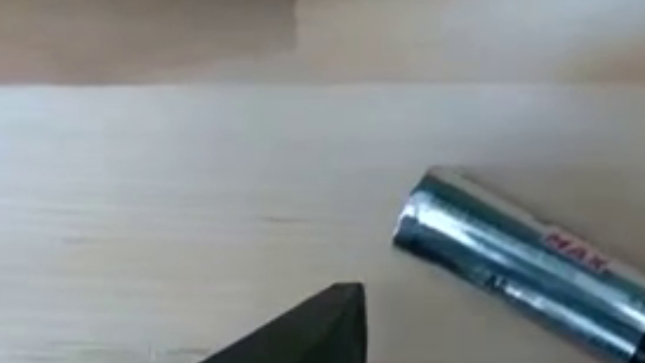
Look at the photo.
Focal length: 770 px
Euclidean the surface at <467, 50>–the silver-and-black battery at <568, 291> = 34mm
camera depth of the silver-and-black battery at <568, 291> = 95mm
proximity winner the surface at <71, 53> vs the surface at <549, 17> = the surface at <549, 17>
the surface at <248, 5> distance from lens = 110mm
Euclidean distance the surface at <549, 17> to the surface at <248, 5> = 42mm
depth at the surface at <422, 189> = 102mm
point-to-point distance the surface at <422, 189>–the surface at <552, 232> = 18mm
